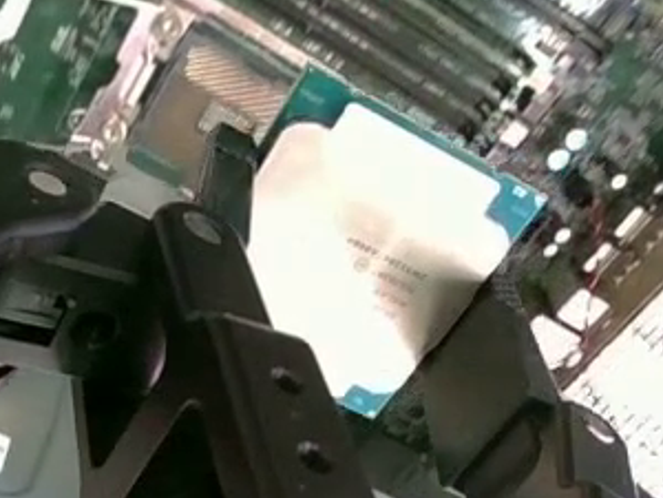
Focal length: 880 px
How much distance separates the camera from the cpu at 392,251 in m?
about 0.151 metres
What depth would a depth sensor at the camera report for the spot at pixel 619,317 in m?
about 0.341 metres
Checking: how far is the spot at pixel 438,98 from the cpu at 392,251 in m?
about 0.187 metres
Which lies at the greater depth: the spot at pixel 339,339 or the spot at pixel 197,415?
the spot at pixel 339,339
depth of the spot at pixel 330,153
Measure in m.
about 0.142 metres
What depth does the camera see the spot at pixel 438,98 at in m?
about 0.328 metres
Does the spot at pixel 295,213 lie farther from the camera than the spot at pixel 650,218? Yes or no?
no
